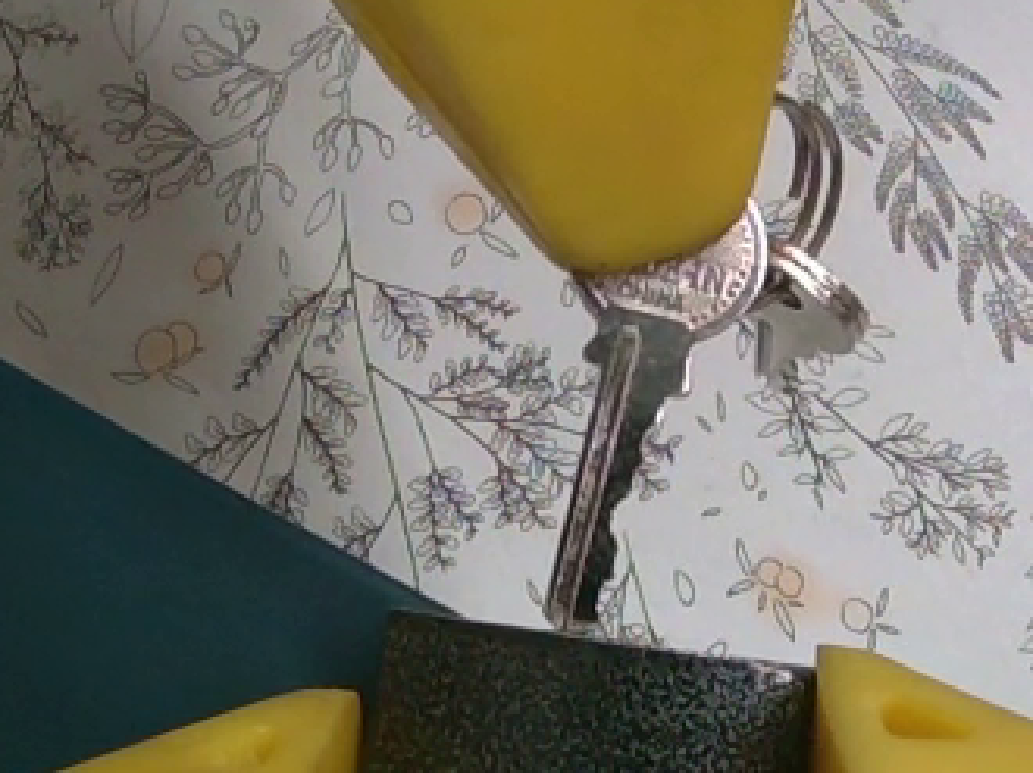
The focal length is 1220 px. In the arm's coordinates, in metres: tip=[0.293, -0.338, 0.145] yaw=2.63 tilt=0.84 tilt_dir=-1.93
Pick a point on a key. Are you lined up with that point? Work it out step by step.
Key: at (611, 442)
Going straight down, the gripper lands at: (566, 732)
Offset right in the image: about 0.004 m
Offset up in the image: about 0.024 m
Image right, in the arm's axes = (cos(yaw), sin(yaw)) = (cos(2.63), sin(2.63)) = (-0.872, 0.490)
Image up, in the arm's axes = (-sin(yaw), cos(yaw)) = (-0.490, -0.872)
Move = offset right * image right + offset up * image up = 0.004 * (-0.872, 0.490) + 0.024 * (-0.490, -0.872) = (-0.015, -0.019) m
New position = tip + move = (0.293, -0.338) + (-0.015, -0.019) = (0.278, -0.357) m
Distance to move = sqrt((-0.015)^2 + (-0.019)^2) = 0.024 m
Lined up (within 0.02 m)? 0.024 >= 0.02, so no
